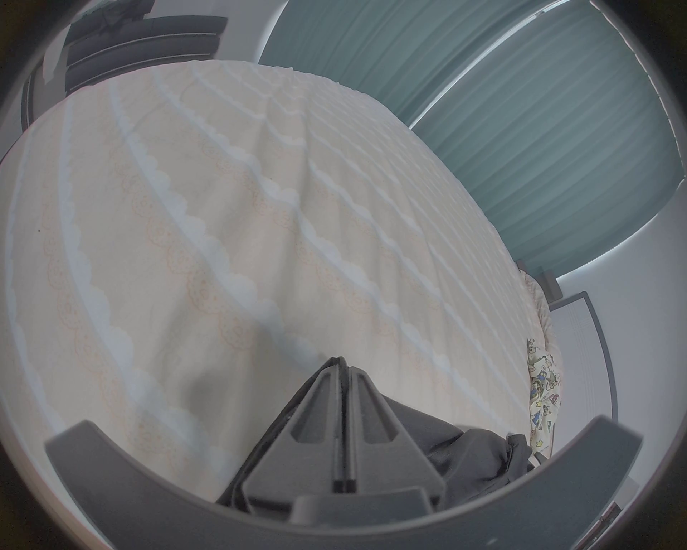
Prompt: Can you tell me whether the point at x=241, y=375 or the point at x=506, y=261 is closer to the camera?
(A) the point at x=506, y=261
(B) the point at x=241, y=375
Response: (B) the point at x=241, y=375

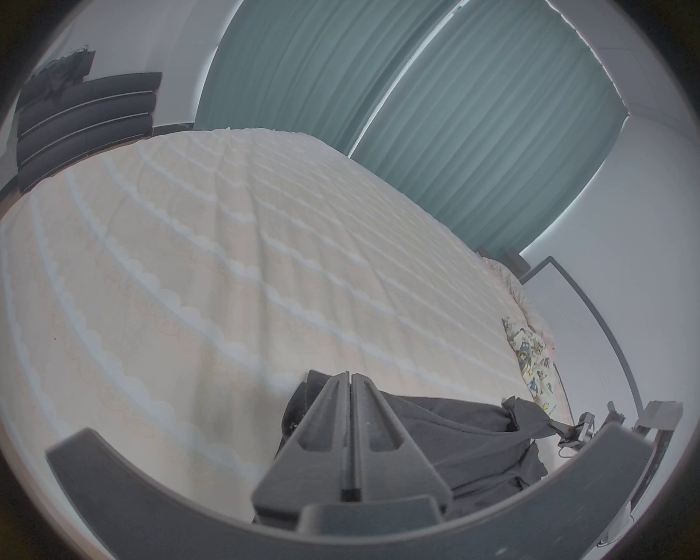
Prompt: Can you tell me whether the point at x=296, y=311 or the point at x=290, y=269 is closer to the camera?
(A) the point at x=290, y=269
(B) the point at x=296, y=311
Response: (B) the point at x=296, y=311

